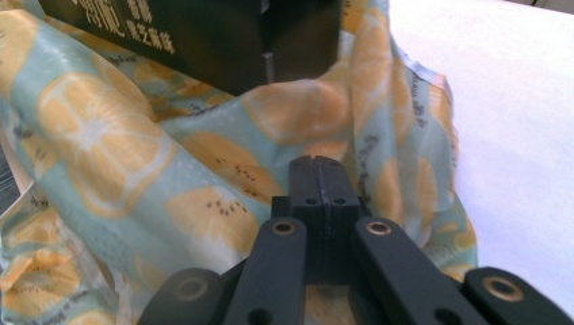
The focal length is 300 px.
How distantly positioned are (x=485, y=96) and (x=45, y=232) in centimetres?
33.9

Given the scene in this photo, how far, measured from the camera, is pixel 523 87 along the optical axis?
10.17 inches

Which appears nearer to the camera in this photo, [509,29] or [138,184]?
[138,184]

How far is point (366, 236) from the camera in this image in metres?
0.070

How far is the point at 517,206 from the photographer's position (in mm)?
188

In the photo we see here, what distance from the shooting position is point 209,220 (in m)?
0.093

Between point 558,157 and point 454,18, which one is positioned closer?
point 558,157

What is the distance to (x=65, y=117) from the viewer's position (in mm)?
114

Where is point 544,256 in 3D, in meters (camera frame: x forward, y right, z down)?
(0.168, 0.148, 0.054)

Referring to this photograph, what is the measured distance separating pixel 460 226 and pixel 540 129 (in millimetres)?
135

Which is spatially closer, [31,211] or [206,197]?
[206,197]

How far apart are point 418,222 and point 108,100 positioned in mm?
142

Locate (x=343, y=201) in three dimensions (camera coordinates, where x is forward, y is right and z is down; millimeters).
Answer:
(85, 16, 11)

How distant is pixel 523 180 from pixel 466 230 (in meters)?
0.078

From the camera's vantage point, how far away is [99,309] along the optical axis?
0.444ft

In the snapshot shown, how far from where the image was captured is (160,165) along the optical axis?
0.334 feet

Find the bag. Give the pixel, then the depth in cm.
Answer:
[102,136], 10.6 cm

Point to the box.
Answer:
(203, 34)

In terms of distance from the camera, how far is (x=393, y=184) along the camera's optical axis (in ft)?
0.339
